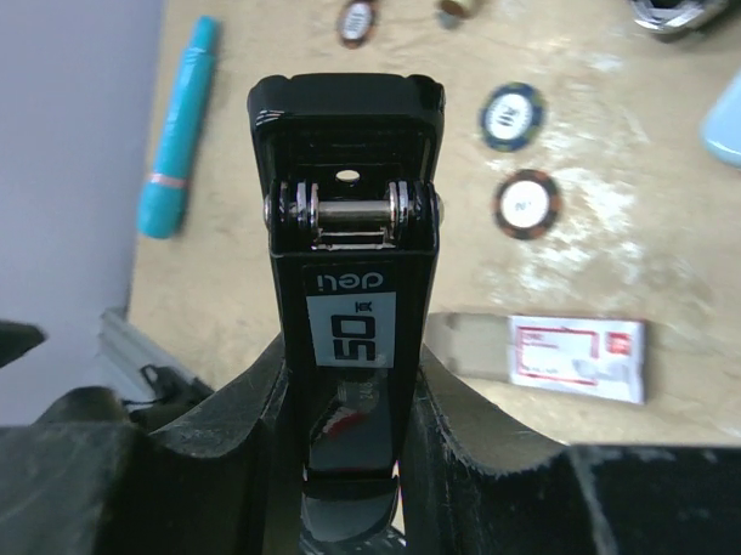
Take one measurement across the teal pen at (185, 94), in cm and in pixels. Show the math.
Physical size ≈ 23.3 cm
Endpoints: (155, 238), (203, 16)
Apparent size = √((203 − 155)² + (238 − 16)²) = 227 px
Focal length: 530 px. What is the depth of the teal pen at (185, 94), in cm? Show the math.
Distance = focal length × physical size / apparent size = 530 × 23.3 / 227 = 54.4 cm
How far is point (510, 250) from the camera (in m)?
0.306
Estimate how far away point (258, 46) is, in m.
0.490
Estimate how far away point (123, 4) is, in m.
0.659
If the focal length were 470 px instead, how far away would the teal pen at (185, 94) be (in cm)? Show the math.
Distance = focal length × physical size / apparent size = 470 × 23.3 / 227 = 48.2 cm
